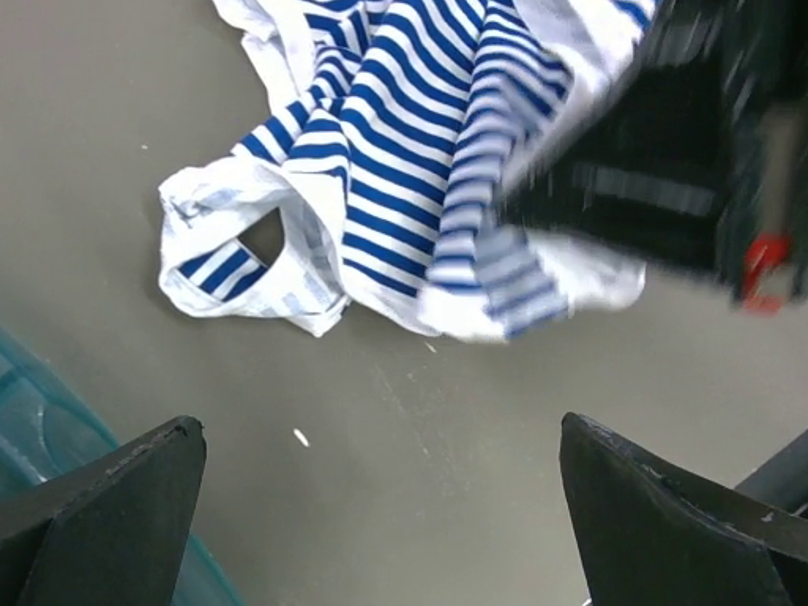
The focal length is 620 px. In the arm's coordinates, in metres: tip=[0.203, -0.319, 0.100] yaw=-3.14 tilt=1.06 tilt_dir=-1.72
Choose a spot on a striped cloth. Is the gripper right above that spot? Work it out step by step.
Striped cloth: at (420, 86)
Going straight down, the gripper lands at: (321, 439)
Offset right in the picture ≈ 0.030 m
Offset up in the picture ≈ 0.131 m
Picture right, in the arm's axes = (cos(yaw), sin(yaw)) = (cos(-3.14), sin(-3.14)) = (-1.000, -0.002)
Picture up, in the arm's axes = (-sin(yaw), cos(yaw)) = (0.002, -1.000)
Move = offset right * picture right + offset up * picture up = 0.030 * (-1.000, -0.002) + 0.131 * (0.002, -1.000) = (-0.030, -0.131) m
New position = tip + move = (0.203, -0.319) + (-0.030, -0.131) = (0.173, -0.450) m
Distance to move = sqrt((-0.030)^2 + (-0.131)^2) = 0.134 m
Lined up (within 0.02 m)? 0.134 >= 0.02, so no
